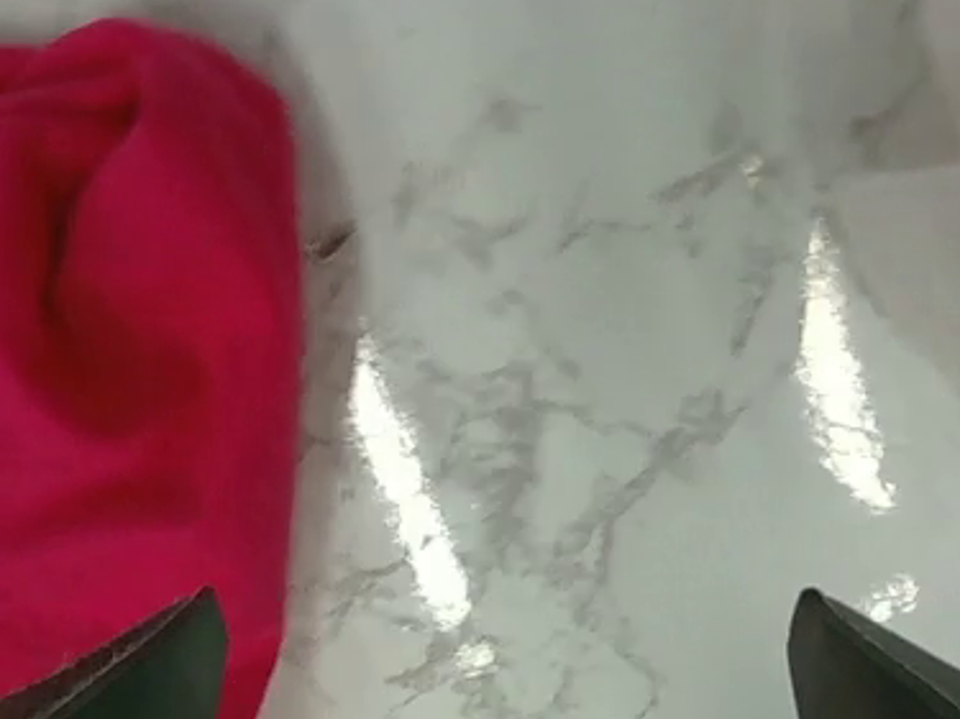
Query: What's the forward offset of the red cloth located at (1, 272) from the fingertips along the tool axis? Reply in plain English.
Result: Roughly 8.4 cm ahead of the tips.
Query: Is the tool tip left of the red cloth?
Result: No
